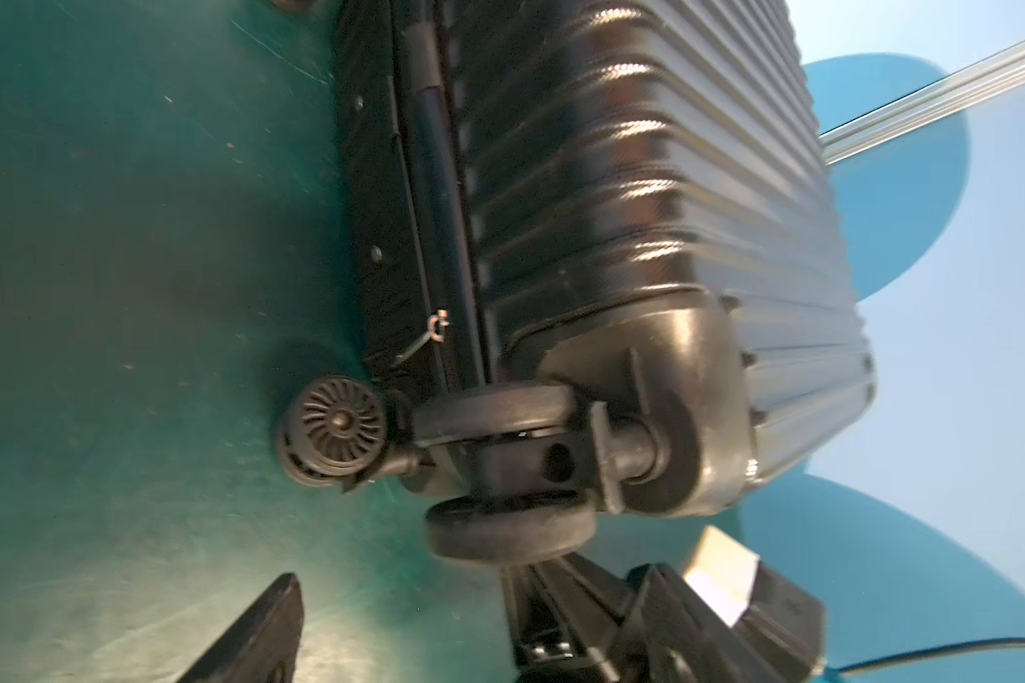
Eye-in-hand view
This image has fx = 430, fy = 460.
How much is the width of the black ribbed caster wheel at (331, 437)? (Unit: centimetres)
6.4 centimetres.
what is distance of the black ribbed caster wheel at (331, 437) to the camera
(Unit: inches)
8.6 inches.
